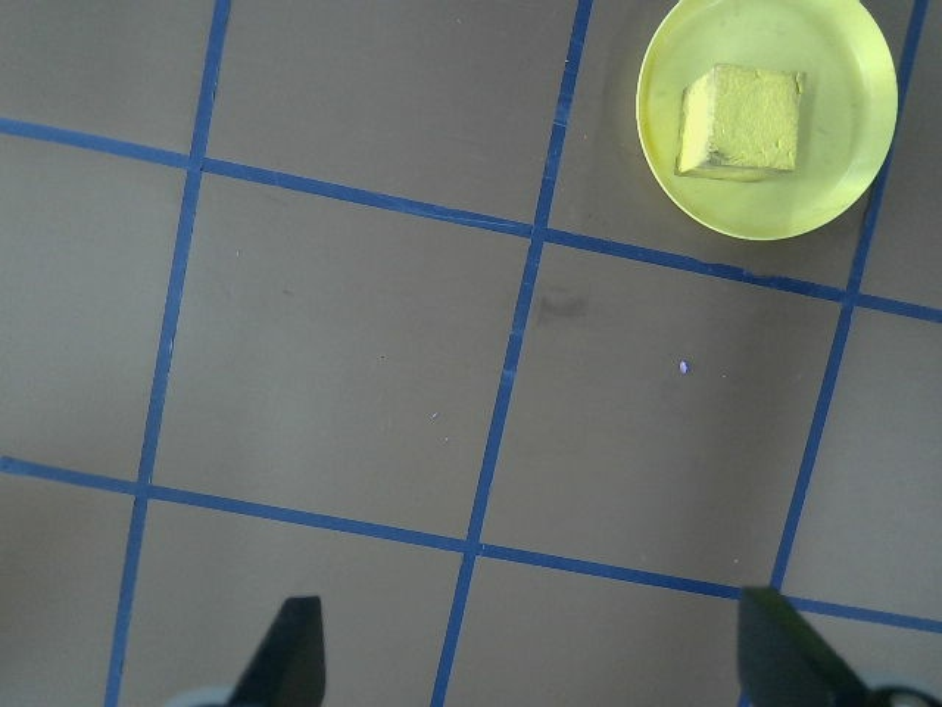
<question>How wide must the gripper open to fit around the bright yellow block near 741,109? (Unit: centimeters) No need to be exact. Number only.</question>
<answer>8</answer>
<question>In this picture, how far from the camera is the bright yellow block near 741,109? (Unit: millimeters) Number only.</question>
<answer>422</answer>
